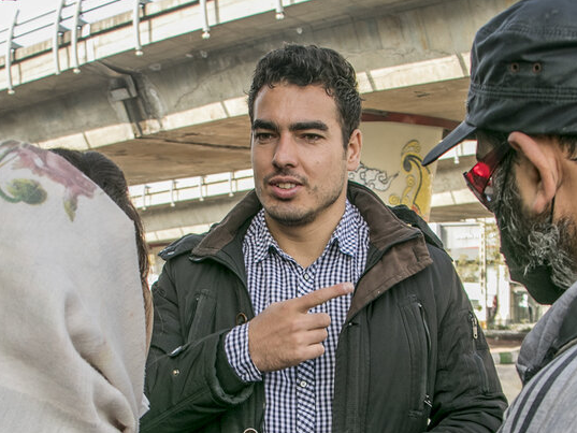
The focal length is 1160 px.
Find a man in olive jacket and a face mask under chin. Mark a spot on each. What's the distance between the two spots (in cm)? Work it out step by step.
Man in olive jacket: at (320, 392), depth ~ 170.7 cm
Face mask under chin: at (533, 244), depth ~ 105.7 cm
Offset in the image plane ~ 23.9 cm
Depth offset = 170.7 - 105.7 = 65.0 cm
Straight-line distance = sqrt(offset in the image plane**2 + depth offset**2) = sqrt(23.9**2 + 65.0**2) = 69.3 cm
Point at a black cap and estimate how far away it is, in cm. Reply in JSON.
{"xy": [571, 67], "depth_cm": 98.0}
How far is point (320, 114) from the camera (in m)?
1.801
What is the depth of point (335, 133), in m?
1.808
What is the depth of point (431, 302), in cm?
173.7
